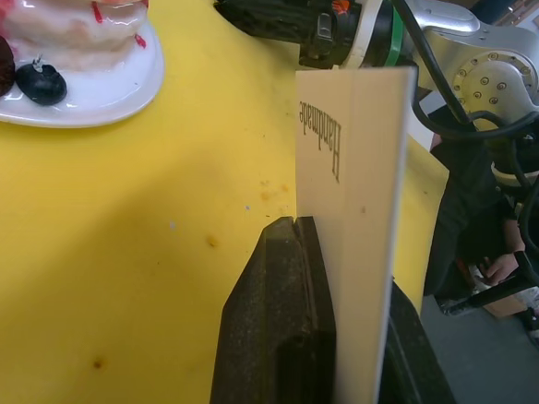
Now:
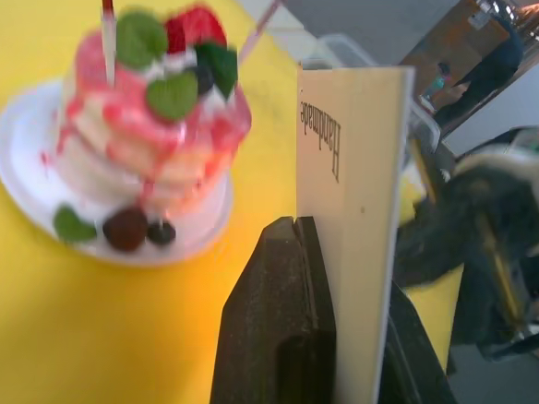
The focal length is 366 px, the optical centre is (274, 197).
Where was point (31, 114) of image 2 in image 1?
out of view
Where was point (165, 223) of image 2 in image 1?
[46, 66]
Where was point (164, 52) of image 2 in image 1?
out of view
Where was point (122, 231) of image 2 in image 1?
out of view
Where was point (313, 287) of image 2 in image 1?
on the gripper
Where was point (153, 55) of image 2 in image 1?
out of view
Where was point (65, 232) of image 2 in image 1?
out of view
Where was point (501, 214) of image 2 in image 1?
moved
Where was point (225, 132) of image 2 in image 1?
out of view
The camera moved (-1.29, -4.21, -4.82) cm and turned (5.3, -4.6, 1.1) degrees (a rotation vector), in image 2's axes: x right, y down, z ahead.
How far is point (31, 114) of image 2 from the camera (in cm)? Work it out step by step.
Match in image 1: out of view, so can't triangulate
Estimated depth ≈ 17.0 cm
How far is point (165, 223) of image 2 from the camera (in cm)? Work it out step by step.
Match in image 1: (46, 66)
Lens distortion: small
Corrected for the turn = (46, 66) rotated by (-5.3, 4.6, -1.1) degrees = (88, 112)
Disparity in y = 112 − 223 = -111 px
Pixels from centre = 112 − 197 = -85 px
Depth = (focal length × move down − pixels from centre × move ahead) ÷ disparity = (366 × (-4.21) − (-85) × (-4.82)) ÷ (-111) = (-1540.86 − 409.7) ÷ (-111) = -1950.56 ÷ (-111) = 17.6 cm
